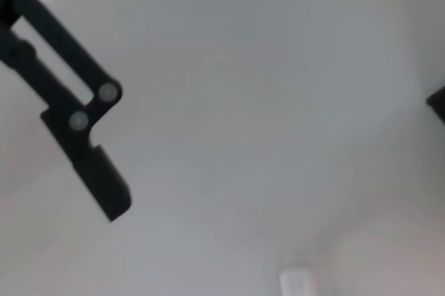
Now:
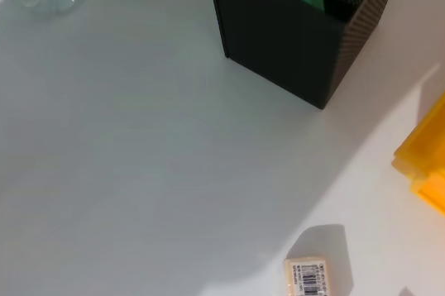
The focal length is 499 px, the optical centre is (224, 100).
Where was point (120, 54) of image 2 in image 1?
[297, 41]
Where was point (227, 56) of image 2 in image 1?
[435, 100]
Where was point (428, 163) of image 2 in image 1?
out of view
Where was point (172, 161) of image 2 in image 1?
[321, 207]
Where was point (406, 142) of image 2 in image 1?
out of view
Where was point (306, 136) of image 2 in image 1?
out of view
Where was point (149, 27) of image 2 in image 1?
[344, 20]
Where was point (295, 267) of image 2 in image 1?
out of view
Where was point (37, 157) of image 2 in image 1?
[160, 133]
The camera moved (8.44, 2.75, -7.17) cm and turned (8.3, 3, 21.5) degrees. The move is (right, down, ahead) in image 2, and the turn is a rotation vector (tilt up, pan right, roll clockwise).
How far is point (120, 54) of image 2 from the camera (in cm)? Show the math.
In image 1: (297, 41)
Lens distortion: small
With the camera's turn undone = (297, 41) rotated by (-8.3, -3, -21.5) degrees = (258, 95)
Shift in x = 258 − 120 = 138 px
Pixels from centre = 258 − 224 = 34 px
Depth = (focal length × move right − pixels from centre × move ahead) / shift = (499 × 8.44 − 34 × (-7.17)) / 138 = (4211.56 − (-243.78)) / 138 = 4455.34 / 138 = 32.3 cm
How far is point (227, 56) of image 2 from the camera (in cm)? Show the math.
In image 1: (435, 100)
Lens distortion: small
With the camera's turn undone = (435, 100) rotated by (-8.3, -3, -21.5) degrees = (404, 99)
Shift in x = 404 − 227 = 177 px
Pixels from centre = 404 − 224 = 180 px
Depth = (focal length × move right − pixels from centre × move ahead) / shift = (499 × 8.44 − 180 × (-7.17)) / 177 = (4211.56 − (-1290.6)) / 177 = 5502.16 / 177 = 31.1 cm
